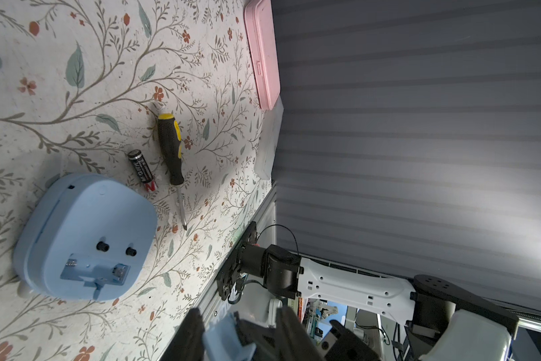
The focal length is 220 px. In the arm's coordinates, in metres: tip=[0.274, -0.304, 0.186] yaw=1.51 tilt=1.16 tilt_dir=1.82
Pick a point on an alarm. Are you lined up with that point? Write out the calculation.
Alarm: pixel (83, 234)
Spot straight below the gripper: (58, 257)
Gap right in the picture ≈ 0.016 m
Gap up in the picture ≈ 0.009 m
Picture right, in the arm's axes = (cos(yaw), sin(yaw)) = (cos(1.51), sin(1.51)) = (0.061, 0.998)
Picture up, in the arm's axes = (-sin(yaw), cos(yaw)) = (-0.998, 0.061)
Move = gap right * picture right + gap up * picture up = 0.016 * (0.061, 0.998) + 0.009 * (-0.998, 0.061) = (-0.008, 0.017) m
New position = tip + move = (0.274, -0.304) + (-0.008, 0.017) = (0.266, -0.287) m
Distance to move = sqrt((-0.008)^2 + 0.017^2) = 0.019 m
Lined up (within 0.02 m)? 0.019 < 0.02, so yes
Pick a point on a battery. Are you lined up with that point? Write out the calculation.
Battery: pixel (142, 170)
Spot straight below the gripper: (58, 257)
Gap right in the picture ≈ 0.097 m
Gap up in the picture ≈ 0.044 m
Picture right, in the arm's axes = (cos(yaw), sin(yaw)) = (cos(1.51), sin(1.51)) = (0.061, 0.998)
Picture up, in the arm's axes = (-sin(yaw), cos(yaw)) = (-0.998, 0.061)
Move = gap right * picture right + gap up * picture up = 0.097 * (0.061, 0.998) + 0.044 * (-0.998, 0.061) = (-0.038, 0.099) m
New position = tip + move = (0.274, -0.304) + (-0.038, 0.099) = (0.236, -0.205) m
Distance to move = sqrt((-0.038)^2 + 0.099^2) = 0.106 m
Lined up (within 0.02 m)? 0.106 >= 0.02, so no
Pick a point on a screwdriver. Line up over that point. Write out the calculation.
Screwdriver: pixel (172, 157)
Spot straight below the gripper: (58, 257)
Gap right in the picture ≈ 0.135 m
Gap up in the picture ≈ 0.055 m
Picture right, in the arm's axes = (cos(yaw), sin(yaw)) = (cos(1.51), sin(1.51)) = (0.061, 0.998)
Picture up, in the arm's axes = (-sin(yaw), cos(yaw)) = (-0.998, 0.061)
Move = gap right * picture right + gap up * picture up = 0.135 * (0.061, 0.998) + 0.055 * (-0.998, 0.061) = (-0.047, 0.138) m
New position = tip + move = (0.274, -0.304) + (-0.047, 0.138) = (0.227, -0.166) m
Distance to move = sqrt((-0.047)^2 + 0.138^2) = 0.146 m
Lined up before the move (within 0.02 m)? 0.146 >= 0.02, so no
